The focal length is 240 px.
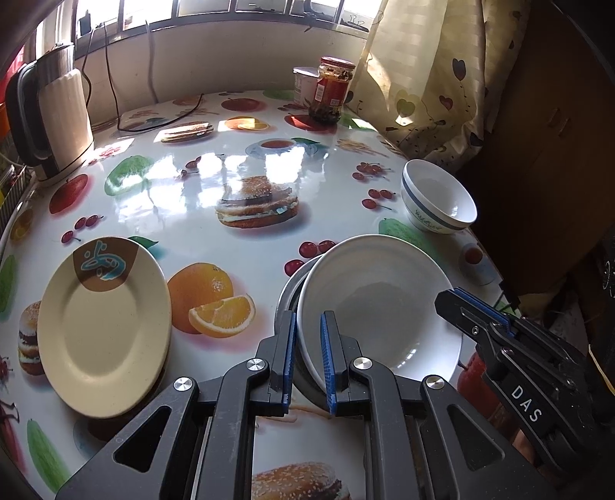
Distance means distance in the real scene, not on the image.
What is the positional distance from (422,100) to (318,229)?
0.539 metres

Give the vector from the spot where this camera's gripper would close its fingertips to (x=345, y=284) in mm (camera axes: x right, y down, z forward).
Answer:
(26, -18, 20)

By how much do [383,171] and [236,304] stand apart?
294 millimetres

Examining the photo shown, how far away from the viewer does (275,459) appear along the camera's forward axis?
123 millimetres

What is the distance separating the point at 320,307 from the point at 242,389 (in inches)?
3.07

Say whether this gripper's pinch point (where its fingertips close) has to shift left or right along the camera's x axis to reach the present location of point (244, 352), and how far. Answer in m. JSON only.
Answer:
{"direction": "left", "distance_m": 0.046}

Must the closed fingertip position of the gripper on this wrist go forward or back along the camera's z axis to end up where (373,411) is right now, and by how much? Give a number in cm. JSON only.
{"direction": "back", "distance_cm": 7.4}

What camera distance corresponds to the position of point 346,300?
0.494 feet

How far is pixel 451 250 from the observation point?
0.900 feet

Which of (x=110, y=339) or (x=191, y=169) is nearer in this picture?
(x=110, y=339)

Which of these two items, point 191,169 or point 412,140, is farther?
point 412,140

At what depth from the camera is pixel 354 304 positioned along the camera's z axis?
0.502 ft

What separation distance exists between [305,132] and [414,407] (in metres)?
0.414

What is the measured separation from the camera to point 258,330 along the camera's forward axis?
0.582ft

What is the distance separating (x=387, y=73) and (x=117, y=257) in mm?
651

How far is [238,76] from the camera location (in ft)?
1.477

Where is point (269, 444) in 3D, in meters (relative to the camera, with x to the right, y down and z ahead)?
(-0.026, 0.134, 0.129)

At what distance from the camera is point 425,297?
154 mm

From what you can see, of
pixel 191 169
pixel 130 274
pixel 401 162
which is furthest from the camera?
pixel 401 162

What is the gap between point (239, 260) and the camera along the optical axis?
0.685 ft

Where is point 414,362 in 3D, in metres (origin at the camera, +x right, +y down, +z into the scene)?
(0.076, 0.073, 0.140)

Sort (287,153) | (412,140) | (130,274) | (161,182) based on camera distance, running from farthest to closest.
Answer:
(412,140) > (287,153) > (161,182) > (130,274)

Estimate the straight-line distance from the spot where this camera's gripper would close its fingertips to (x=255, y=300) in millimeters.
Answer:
73

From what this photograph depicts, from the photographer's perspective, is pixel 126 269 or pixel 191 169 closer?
pixel 126 269

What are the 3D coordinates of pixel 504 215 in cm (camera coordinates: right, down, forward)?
(79.2, -16.9, 68.1)

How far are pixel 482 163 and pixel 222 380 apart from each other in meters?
1.066

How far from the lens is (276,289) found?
0.200 m
